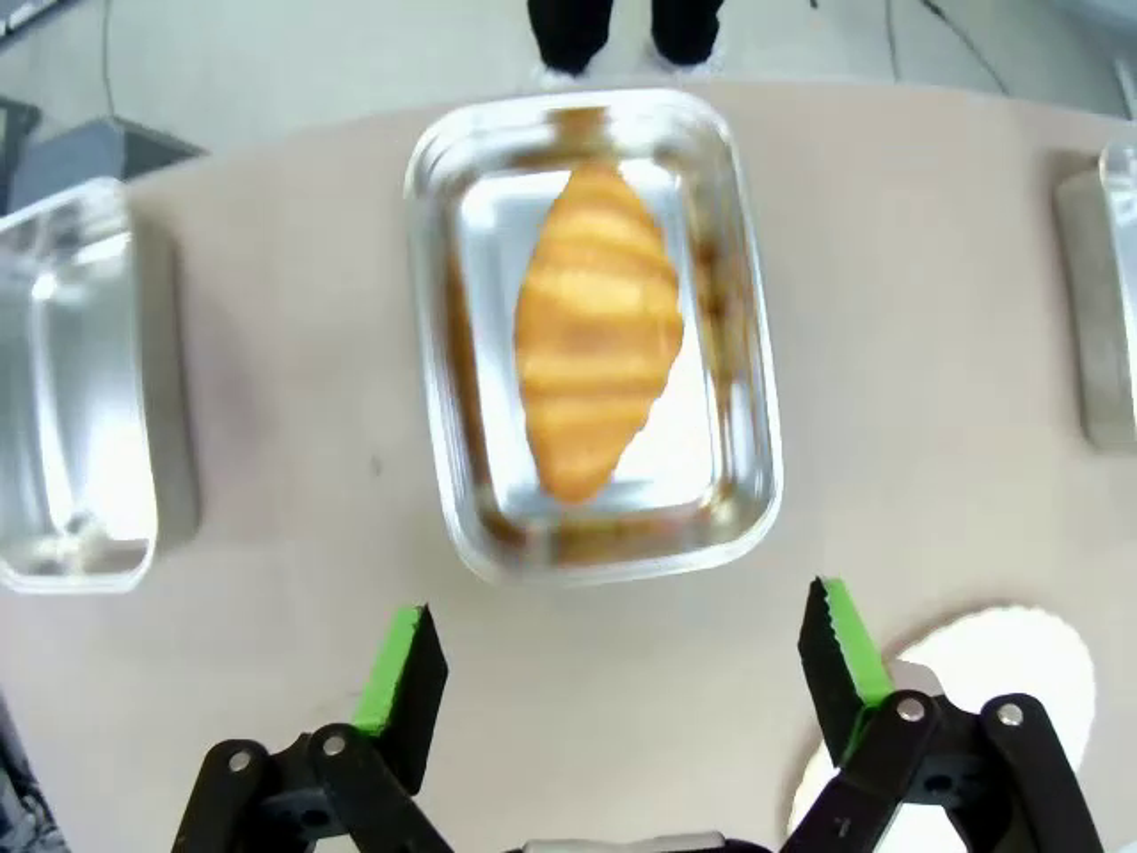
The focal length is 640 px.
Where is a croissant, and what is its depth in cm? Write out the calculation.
Location: (599, 352)
Opposite edges: (516, 326), (683, 326)
Span in pixels = 683 - 516 = 167 px
Real span ≈ 6.5 cm
Distance from the camera = focal length · real span / span in pixels = 640 · 6.5 / 167 = 24.9 cm
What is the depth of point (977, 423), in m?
0.294
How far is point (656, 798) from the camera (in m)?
0.301
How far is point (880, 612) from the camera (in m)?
0.298
